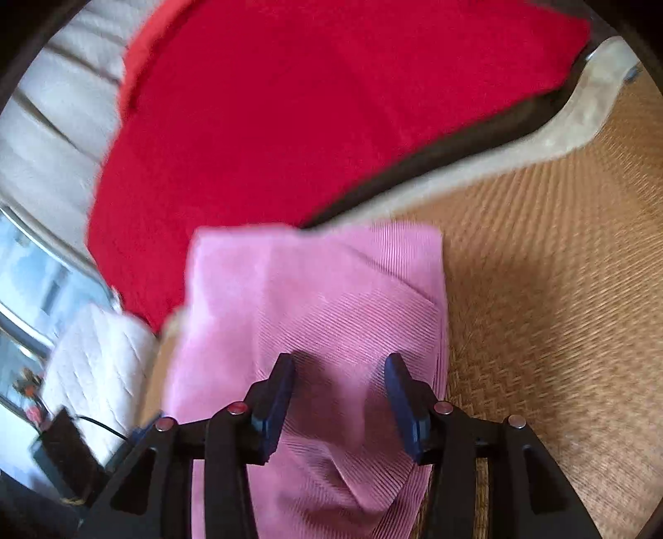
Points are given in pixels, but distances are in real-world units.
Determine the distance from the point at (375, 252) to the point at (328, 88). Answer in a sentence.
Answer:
In the real scene, the point at (375, 252) and the point at (328, 88) are separated by 0.239 m, point to point.
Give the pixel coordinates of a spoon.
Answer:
I can't answer that: there isn't a spoon in the photo.
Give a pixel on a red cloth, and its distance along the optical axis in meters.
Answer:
(331, 103), 0.250 m
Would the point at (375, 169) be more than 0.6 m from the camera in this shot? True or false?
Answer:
False.
